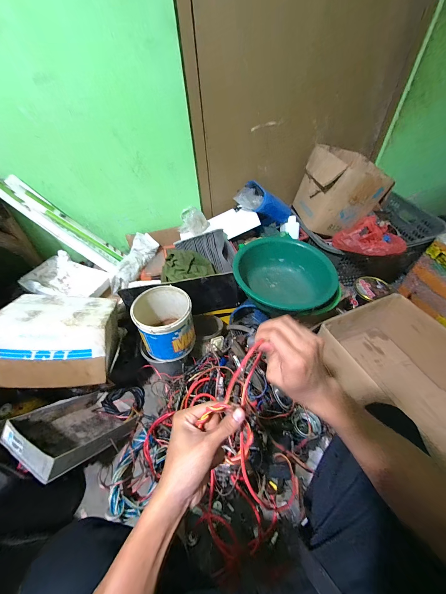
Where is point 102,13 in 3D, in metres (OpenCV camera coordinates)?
(-0.315, -0.740, 0.596)

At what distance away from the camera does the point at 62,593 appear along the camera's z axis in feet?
0.899

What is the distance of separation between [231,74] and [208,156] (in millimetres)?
252

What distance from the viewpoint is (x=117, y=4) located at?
1.924 feet

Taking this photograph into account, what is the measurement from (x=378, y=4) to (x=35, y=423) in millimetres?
1680

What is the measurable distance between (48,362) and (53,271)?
0.458m

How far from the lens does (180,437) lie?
28.5cm

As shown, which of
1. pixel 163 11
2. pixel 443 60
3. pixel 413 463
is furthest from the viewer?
pixel 443 60

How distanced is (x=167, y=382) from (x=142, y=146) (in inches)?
33.47

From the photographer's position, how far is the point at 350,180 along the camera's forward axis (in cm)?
78.1

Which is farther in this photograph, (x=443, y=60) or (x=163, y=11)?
(x=443, y=60)

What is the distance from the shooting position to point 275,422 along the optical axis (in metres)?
0.699

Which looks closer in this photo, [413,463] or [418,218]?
[413,463]

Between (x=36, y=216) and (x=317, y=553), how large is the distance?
3.589 feet

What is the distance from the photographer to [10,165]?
2.444ft

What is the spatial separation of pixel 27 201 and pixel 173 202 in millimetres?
497

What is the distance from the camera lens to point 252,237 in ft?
3.321

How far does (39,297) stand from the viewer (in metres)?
0.703

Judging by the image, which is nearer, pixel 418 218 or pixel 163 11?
pixel 163 11

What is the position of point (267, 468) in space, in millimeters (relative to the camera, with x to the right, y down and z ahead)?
(128, 499, 664)

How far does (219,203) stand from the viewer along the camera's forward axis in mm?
1051

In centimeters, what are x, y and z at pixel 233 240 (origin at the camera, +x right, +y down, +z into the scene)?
(4.4, -24.5, 98.7)

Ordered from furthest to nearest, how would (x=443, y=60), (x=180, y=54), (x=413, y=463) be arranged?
(x=443, y=60) > (x=180, y=54) > (x=413, y=463)
